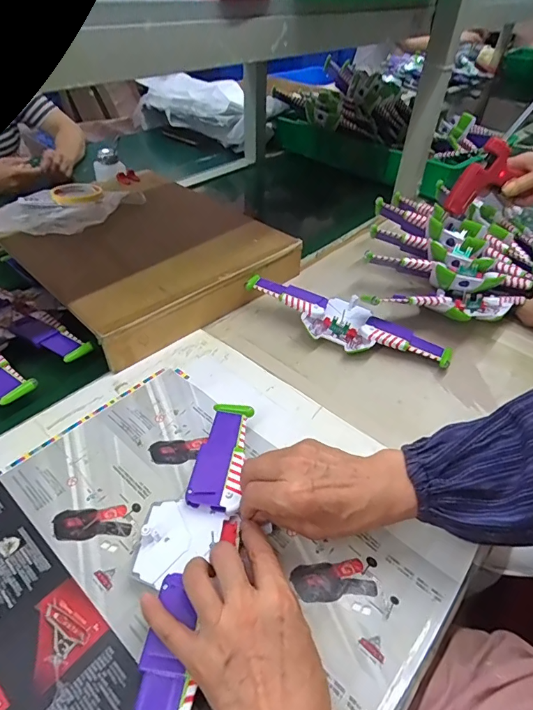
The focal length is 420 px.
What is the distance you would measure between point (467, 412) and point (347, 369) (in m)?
0.150

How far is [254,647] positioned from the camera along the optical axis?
27.1cm

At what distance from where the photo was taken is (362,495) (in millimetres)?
333

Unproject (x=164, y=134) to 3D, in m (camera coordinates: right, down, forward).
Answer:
(-0.303, -0.658, 1.259)

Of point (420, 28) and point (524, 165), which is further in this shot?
point (420, 28)

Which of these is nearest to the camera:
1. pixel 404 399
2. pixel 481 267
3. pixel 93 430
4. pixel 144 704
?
pixel 144 704

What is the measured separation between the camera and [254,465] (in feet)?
1.182

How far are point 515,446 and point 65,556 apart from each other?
380mm

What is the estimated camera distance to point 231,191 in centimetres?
115.2

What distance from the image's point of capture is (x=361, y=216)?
1130mm

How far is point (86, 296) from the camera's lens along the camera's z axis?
54.6 cm

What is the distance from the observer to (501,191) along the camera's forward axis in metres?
0.643

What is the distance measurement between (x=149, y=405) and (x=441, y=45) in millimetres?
755

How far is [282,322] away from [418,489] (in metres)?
0.333

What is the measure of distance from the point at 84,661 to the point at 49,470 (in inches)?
7.05

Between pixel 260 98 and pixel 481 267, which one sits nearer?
pixel 481 267

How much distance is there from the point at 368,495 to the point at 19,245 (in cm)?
60.2

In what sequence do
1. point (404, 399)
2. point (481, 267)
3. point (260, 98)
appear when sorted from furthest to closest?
point (260, 98) → point (481, 267) → point (404, 399)

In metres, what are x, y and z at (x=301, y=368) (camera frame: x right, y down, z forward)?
(0.045, 0.018, 0.545)

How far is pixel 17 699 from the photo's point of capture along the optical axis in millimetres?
293

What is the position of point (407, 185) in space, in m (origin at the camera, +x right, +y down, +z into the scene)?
(0.305, -0.369, 0.917)

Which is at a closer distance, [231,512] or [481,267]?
[231,512]

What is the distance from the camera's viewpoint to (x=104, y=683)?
0.993 feet
